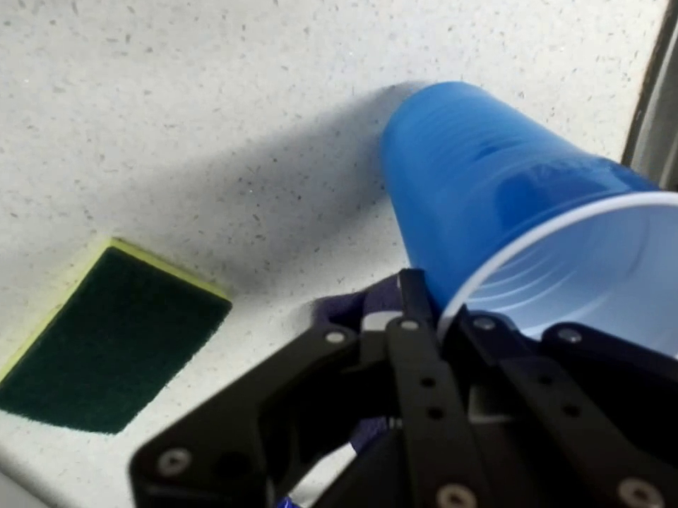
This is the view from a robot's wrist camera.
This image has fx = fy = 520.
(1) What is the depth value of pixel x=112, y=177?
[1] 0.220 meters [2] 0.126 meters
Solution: 1
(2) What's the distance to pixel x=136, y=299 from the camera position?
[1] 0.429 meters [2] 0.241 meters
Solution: 2
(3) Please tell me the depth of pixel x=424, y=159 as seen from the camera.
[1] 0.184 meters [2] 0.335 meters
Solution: 1
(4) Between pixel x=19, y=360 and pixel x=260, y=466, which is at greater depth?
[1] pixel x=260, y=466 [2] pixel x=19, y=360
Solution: 2
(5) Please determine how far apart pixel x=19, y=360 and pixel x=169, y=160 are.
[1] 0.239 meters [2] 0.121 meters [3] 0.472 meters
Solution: 2
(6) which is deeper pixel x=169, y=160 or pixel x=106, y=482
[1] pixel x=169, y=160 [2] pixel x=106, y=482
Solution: 2
